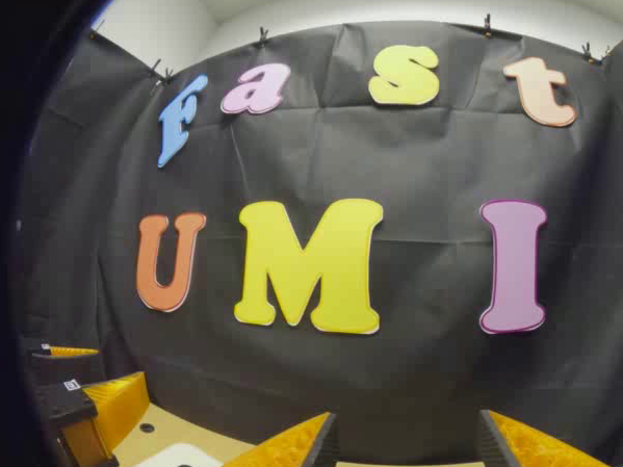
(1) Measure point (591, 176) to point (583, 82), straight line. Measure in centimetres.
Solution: About 35.6 cm.
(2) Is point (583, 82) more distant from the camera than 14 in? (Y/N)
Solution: Y
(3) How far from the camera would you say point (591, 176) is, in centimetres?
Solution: The camera is 61.5 cm from point (591, 176).
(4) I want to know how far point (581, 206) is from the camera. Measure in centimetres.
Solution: Maybe 61.0 cm.
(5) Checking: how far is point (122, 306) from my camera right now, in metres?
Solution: Its depth is about 0.925 m.
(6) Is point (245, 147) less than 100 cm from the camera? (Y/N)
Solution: Y
